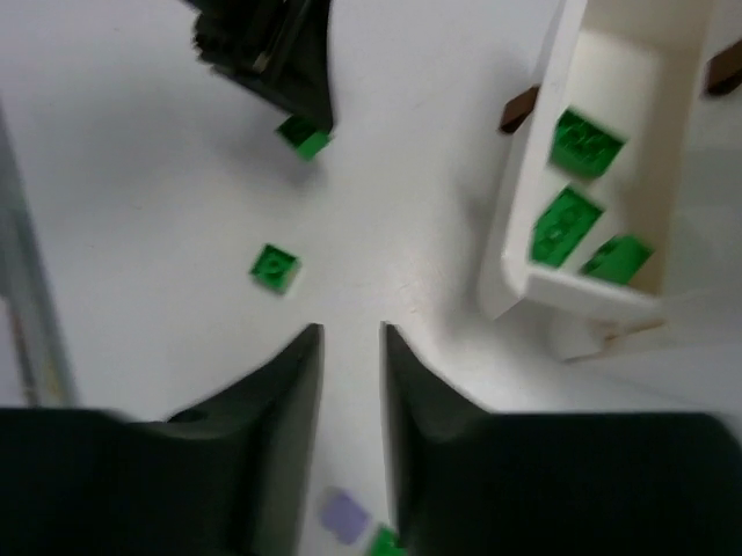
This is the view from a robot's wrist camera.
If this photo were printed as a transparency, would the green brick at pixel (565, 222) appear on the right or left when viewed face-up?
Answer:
right
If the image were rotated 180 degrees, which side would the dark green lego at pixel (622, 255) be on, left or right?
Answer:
left
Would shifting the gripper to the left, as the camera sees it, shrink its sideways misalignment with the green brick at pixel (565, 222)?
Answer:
no
